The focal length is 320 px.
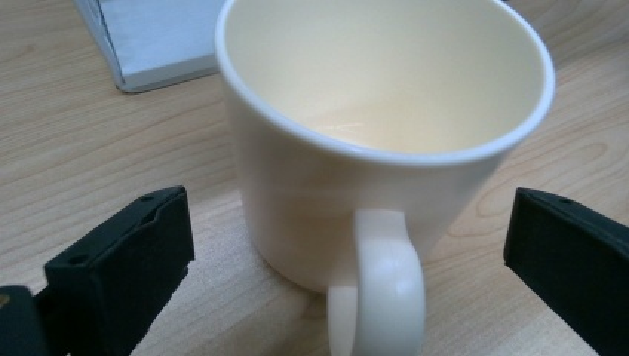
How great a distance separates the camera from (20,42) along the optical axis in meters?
0.205

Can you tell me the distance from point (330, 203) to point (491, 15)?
0.075 metres

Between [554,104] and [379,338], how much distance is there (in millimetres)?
223

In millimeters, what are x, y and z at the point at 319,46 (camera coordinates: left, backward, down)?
(-2, -123, -50)

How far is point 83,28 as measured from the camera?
0.218 m

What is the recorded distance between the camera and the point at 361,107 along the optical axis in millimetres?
147

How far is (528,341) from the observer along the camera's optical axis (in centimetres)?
12.7

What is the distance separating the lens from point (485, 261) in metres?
0.145

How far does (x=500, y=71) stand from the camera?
9.3cm

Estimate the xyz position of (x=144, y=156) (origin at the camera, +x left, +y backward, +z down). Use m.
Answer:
(0.087, -0.164, -0.011)

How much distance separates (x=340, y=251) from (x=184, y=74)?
156mm

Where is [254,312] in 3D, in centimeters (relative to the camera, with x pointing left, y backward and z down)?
(2.4, -12.6, 5.3)

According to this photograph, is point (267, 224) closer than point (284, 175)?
No

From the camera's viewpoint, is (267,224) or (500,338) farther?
(500,338)

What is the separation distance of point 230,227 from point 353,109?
0.255 feet

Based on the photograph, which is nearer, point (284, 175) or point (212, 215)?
point (284, 175)

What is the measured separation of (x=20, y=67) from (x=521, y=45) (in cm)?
25.7

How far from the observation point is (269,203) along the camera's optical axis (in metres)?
0.089

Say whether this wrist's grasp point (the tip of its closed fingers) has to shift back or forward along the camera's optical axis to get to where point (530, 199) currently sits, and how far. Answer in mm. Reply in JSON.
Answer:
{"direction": "back", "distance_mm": 35}

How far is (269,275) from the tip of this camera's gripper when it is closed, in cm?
4.9

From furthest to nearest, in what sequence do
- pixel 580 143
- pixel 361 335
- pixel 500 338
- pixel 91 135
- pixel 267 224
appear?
1. pixel 580 143
2. pixel 91 135
3. pixel 500 338
4. pixel 267 224
5. pixel 361 335

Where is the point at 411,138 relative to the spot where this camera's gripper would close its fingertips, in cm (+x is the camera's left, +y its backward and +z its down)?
(-3.2, -2.4, -2.4)

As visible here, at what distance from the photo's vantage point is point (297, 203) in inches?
3.08

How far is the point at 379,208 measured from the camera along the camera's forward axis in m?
0.070

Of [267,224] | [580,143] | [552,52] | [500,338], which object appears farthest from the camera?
[552,52]

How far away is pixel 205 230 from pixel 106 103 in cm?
10.4

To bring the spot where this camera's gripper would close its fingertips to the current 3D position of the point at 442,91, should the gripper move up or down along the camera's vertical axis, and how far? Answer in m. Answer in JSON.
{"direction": "up", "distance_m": 0.039}
